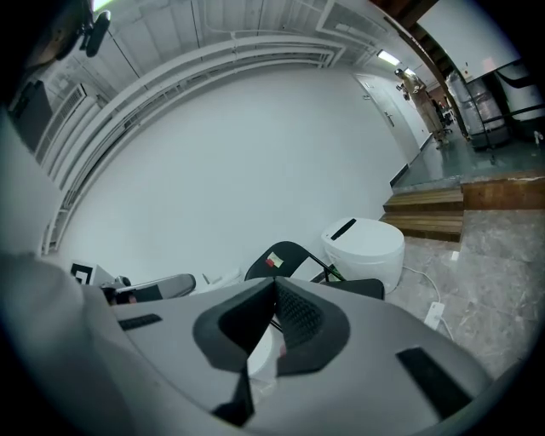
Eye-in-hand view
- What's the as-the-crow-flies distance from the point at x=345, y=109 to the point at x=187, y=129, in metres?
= 2.044
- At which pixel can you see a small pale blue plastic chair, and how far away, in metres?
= Small pale blue plastic chair not visible
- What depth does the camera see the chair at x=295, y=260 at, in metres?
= 0.701
